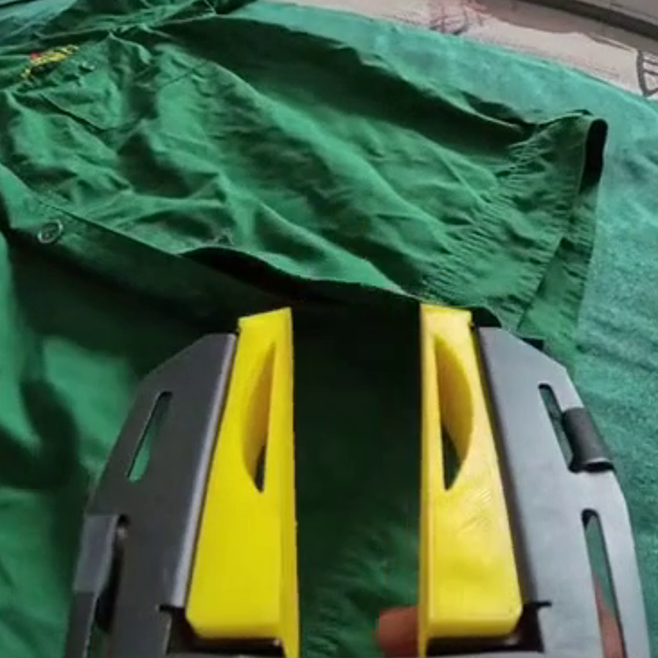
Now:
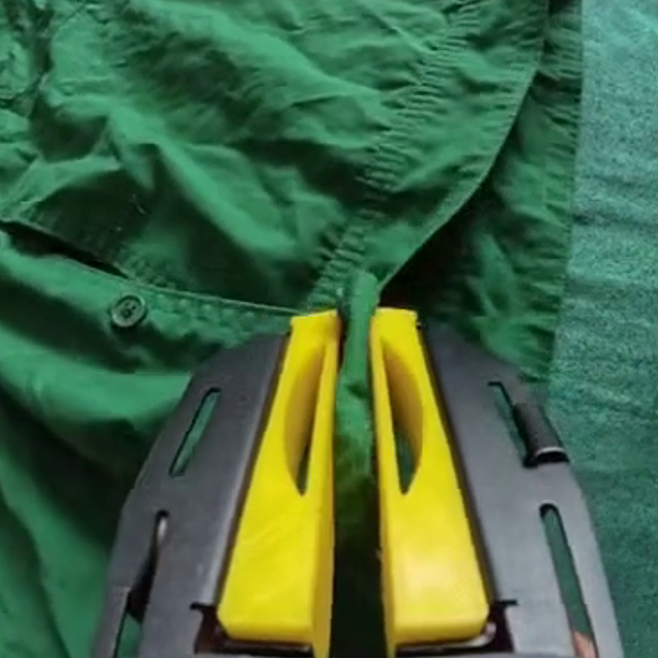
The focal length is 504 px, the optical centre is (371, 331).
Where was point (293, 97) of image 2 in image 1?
[379, 209]
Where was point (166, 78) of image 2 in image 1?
[261, 161]
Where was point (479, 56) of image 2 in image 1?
[521, 216]
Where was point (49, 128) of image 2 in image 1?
[143, 167]
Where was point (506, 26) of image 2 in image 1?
[544, 196]
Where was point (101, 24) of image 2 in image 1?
[202, 96]
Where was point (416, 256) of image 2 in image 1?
hidden
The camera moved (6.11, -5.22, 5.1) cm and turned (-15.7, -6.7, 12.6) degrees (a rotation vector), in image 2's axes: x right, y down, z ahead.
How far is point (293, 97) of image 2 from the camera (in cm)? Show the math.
Match in image 1: (379, 209)
Lens distortion: too large to triangulate
Depth ≈ 28.2 cm
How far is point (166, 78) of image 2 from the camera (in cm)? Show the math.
Match in image 1: (261, 161)
Lens distortion: too large to triangulate
Depth ≈ 33.4 cm
